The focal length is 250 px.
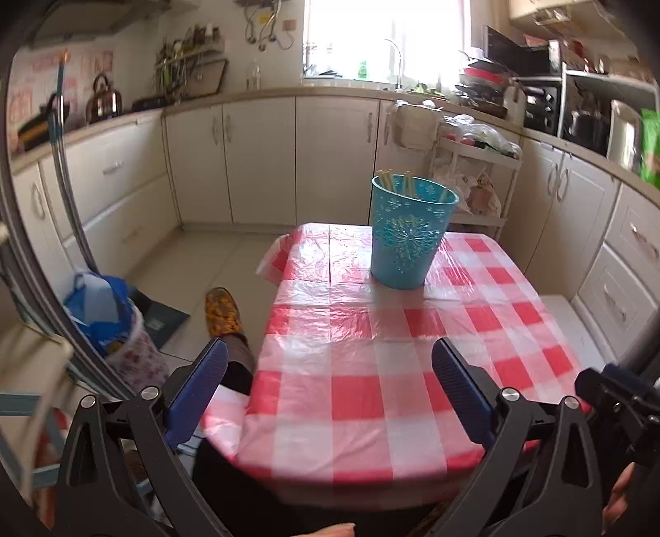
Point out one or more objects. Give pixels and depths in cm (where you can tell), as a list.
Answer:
- yellow patterned slipper (221, 312): 72.4 cm
- white trolley shelf (474, 165): 82.5 cm
- desk (371, 372): 27.7 cm
- metal kettle (104, 97)
- blue-and-white bag (102, 310)

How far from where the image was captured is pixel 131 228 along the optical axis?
0.94 m

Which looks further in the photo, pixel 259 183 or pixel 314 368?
pixel 259 183

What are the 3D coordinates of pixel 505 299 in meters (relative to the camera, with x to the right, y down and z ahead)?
(0.326, 0.057, 0.383)

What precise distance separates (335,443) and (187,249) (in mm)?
1343

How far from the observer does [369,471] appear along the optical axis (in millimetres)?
177

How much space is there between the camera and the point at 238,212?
1.31 metres

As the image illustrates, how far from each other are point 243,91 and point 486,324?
4.141ft

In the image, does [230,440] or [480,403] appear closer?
[480,403]

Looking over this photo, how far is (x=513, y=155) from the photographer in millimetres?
766

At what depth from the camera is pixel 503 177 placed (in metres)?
0.95

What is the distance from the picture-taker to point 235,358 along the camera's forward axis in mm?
658

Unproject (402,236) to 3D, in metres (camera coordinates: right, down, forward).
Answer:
(0.105, -0.046, 0.346)

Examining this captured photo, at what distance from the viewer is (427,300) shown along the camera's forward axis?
15.19 inches

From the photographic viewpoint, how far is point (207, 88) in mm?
1204

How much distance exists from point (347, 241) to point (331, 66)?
57.77 inches

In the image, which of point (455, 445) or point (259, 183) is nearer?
point (455, 445)

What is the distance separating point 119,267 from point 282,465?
3.866 feet
